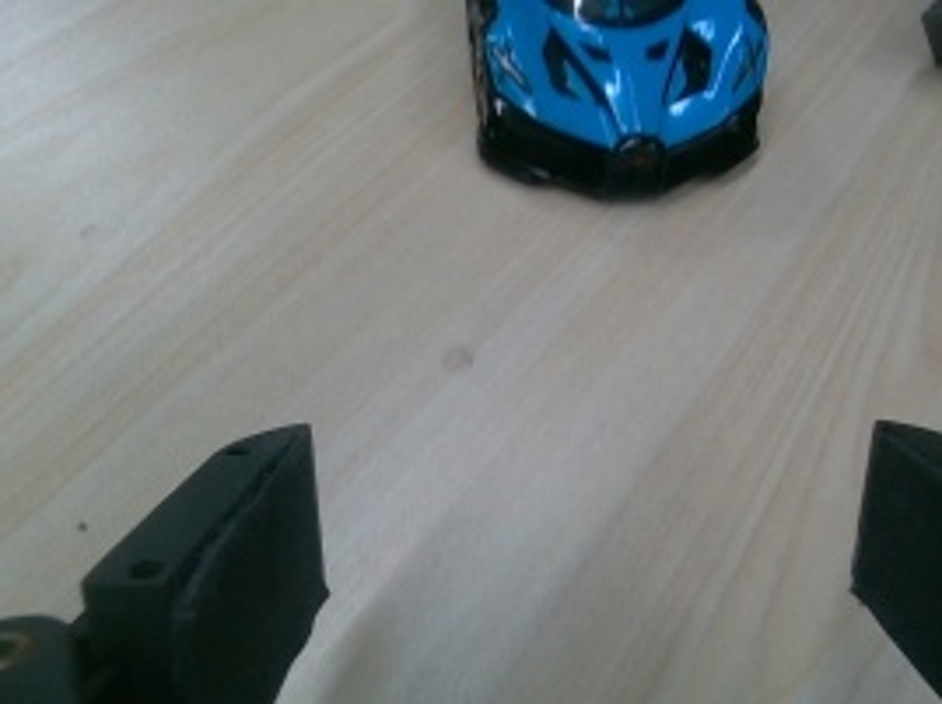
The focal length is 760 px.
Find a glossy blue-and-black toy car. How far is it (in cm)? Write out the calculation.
Pixel: (614, 78)
Edges: (478, 96), (761, 96)
Size in the image = 761 - 478 = 283 px
True size ≈ 6.4 cm
Distance from the camera = focal length * true size / size in the image = 760 * 6.4 / 283 = 17.2 cm
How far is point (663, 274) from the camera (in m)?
0.166
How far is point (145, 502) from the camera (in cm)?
13.3
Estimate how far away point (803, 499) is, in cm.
14.2
